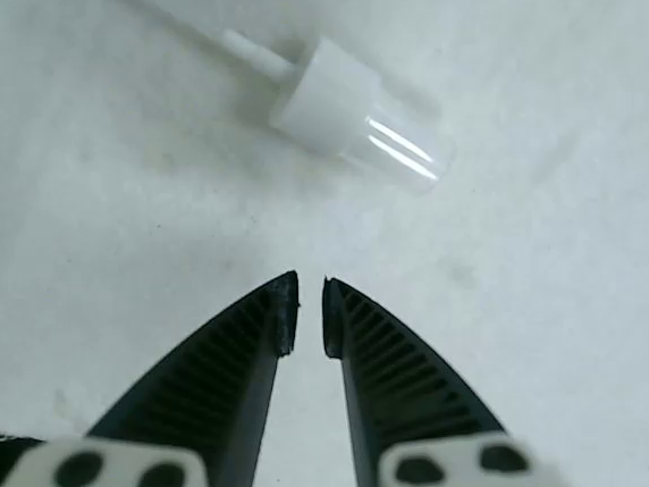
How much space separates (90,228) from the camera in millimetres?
153

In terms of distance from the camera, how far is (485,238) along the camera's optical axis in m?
0.16

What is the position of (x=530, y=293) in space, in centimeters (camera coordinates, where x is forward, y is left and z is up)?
(17.2, -6.8, -1.6)

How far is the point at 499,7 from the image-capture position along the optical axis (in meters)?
0.13

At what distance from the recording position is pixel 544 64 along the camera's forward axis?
136 millimetres

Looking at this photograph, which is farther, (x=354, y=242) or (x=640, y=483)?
(x=640, y=483)

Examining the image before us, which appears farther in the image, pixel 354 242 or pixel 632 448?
pixel 632 448

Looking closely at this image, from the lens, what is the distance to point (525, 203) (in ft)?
0.51

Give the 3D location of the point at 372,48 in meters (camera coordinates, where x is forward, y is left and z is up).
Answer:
(0.131, -0.012, 0.050)

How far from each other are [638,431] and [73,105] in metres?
0.23

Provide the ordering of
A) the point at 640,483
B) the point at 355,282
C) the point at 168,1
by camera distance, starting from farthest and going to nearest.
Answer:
the point at 640,483, the point at 355,282, the point at 168,1

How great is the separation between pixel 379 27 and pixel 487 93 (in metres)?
0.03

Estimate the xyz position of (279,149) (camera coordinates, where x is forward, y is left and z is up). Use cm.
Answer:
(14.4, 1.3, 2.7)

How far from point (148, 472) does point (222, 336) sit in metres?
0.04

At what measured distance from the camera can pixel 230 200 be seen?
15.1cm

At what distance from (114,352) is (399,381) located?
0.12 m

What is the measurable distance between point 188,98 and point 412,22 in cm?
6.1

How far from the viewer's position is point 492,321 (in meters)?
0.18

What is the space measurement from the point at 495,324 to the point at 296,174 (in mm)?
87

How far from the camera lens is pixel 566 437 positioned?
0.21 meters

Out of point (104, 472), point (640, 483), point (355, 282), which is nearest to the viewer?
point (104, 472)

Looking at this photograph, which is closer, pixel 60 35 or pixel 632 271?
pixel 60 35

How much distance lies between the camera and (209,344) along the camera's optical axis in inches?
4.12
